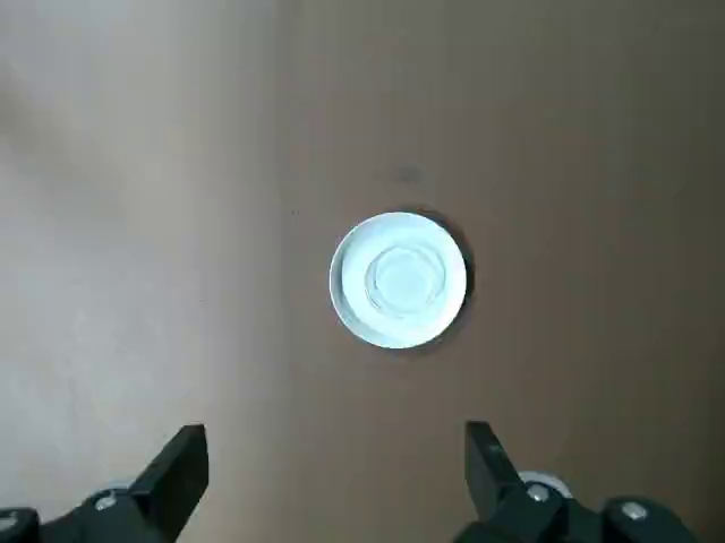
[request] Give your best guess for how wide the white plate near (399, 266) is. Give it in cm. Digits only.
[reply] 18.4
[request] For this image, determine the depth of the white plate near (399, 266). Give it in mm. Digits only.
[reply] 602
